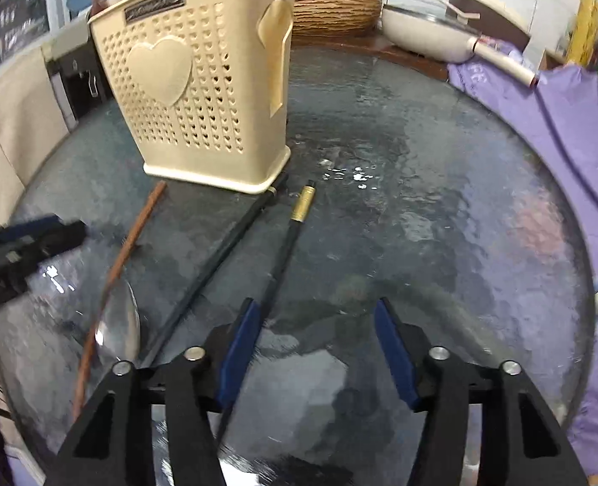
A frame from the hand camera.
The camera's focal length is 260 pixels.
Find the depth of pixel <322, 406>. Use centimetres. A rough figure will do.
About 11 cm.
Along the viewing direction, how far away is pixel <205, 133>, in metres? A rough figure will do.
About 0.16 m.
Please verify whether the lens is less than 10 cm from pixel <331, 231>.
No.
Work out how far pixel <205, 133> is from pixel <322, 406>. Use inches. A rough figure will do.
About 7 in.
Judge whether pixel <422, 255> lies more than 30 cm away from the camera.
No.
